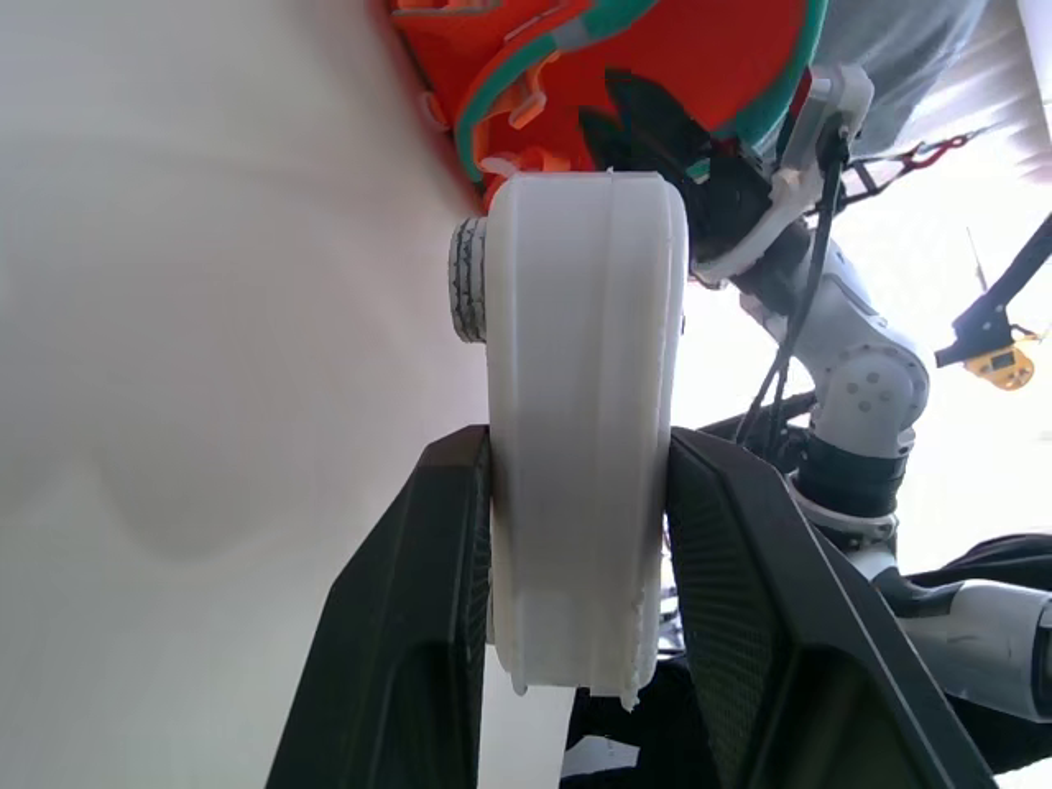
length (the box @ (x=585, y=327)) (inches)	3.0
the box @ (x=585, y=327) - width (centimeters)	2.3
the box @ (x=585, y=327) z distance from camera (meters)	0.081
